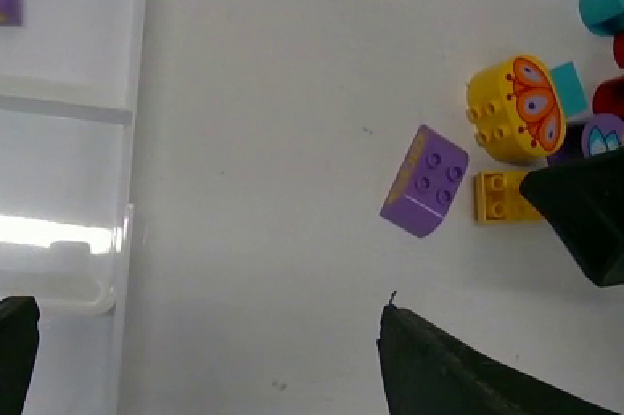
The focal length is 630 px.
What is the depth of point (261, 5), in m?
0.366
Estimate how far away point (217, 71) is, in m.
0.358
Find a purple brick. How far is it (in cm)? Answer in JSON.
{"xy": [435, 166], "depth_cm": 37.0}
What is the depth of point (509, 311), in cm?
40.7
